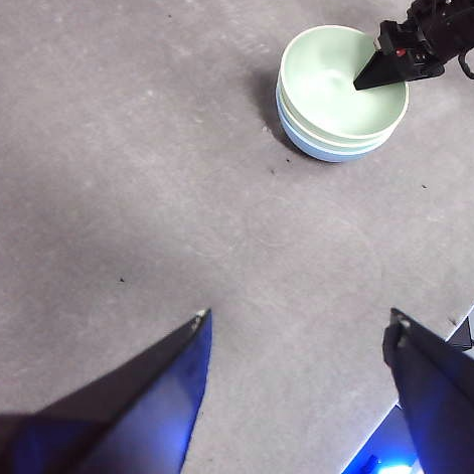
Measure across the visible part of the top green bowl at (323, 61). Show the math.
Actual span ≈ 13.6 cm
Opposite edges: (301, 33), (376, 136)
Apparent span = √((376 - 301)² + (136 - 33)²) = 127 px
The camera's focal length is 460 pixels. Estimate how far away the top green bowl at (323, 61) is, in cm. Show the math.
Depth = focal length × actual span / apparent span = 460 × 13.6 / 127 = 49.3 cm
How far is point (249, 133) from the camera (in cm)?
51.9
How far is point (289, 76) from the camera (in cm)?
49.4
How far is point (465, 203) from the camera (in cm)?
54.9
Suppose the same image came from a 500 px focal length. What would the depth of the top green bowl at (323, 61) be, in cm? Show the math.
Depth = focal length × actual span / apparent span = 500 × 13.6 / 127 = 53.5 cm
